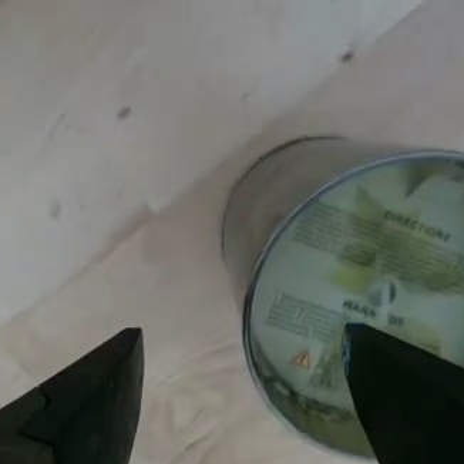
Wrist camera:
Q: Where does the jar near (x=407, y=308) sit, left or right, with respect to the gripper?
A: right
